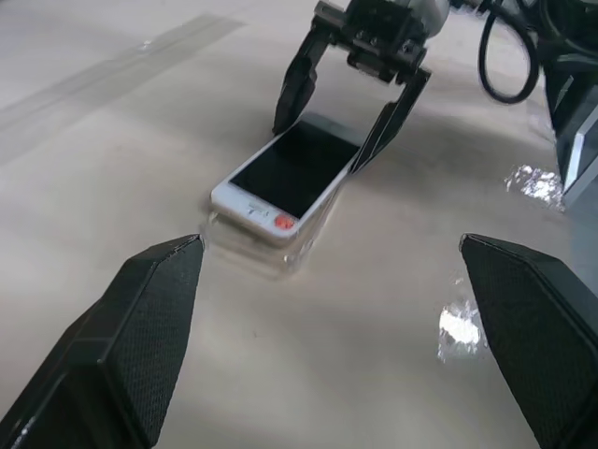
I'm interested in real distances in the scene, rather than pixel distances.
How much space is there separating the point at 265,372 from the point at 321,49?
0.218m

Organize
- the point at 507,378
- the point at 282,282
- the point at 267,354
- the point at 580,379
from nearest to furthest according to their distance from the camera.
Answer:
1. the point at 580,379
2. the point at 507,378
3. the point at 267,354
4. the point at 282,282

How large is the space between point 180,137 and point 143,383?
0.230 m

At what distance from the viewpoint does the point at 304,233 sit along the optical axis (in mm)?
216

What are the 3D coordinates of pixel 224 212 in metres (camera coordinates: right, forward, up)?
(-0.043, 0.213, 0.008)

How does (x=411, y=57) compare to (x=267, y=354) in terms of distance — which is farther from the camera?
(x=411, y=57)

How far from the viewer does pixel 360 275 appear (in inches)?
7.73

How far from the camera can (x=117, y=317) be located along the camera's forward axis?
0.200ft

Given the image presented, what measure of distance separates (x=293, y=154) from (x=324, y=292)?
105mm

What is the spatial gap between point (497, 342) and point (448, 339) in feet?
0.307

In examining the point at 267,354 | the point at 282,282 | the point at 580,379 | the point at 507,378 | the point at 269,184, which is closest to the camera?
the point at 580,379

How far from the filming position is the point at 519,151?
0.310 m

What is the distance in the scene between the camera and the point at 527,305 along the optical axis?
7.2cm

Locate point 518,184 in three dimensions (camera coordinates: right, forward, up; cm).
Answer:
(16.3, 27.3, 3.1)

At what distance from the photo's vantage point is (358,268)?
20.0 cm

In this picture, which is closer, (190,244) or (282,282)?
(190,244)

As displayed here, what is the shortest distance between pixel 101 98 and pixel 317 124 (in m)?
0.170

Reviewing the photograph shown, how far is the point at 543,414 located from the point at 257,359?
4.37 inches

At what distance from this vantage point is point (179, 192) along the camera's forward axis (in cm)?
22.8

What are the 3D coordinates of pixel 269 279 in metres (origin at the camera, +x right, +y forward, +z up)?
(-0.016, 0.191, -0.027)

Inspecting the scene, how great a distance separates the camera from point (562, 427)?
0.061m

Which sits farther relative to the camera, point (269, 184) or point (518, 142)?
point (518, 142)

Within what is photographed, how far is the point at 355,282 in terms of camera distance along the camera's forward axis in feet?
0.632
